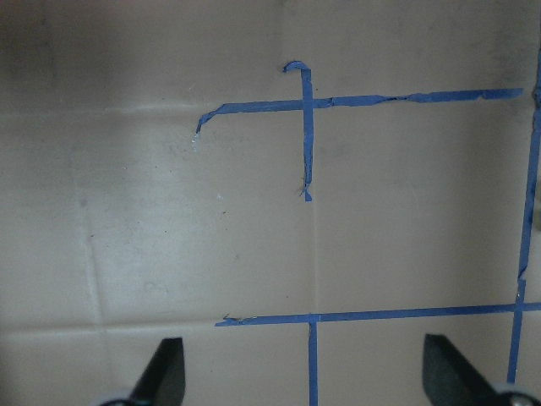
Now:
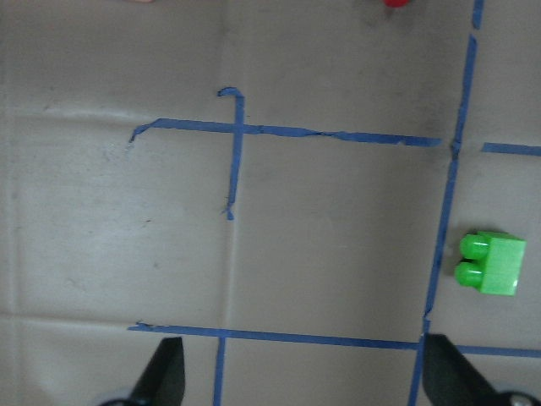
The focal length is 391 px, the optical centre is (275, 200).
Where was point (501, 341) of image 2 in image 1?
out of view
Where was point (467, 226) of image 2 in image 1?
out of view
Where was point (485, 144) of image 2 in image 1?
out of view
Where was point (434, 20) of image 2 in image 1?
out of view
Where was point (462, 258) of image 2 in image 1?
out of view
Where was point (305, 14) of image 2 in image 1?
out of view
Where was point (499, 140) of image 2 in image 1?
out of view
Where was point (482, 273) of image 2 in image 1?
out of view
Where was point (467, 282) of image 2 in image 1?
out of view
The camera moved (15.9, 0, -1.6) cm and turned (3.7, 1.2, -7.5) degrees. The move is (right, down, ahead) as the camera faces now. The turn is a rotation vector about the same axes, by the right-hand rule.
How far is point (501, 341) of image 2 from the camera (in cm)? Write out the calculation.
Match in image 1: out of view, so can't triangulate
Depth by eye ≈ 46.4 cm
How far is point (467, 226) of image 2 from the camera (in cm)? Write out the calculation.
Match in image 1: out of view, so can't triangulate
Depth by eye ≈ 44.1 cm
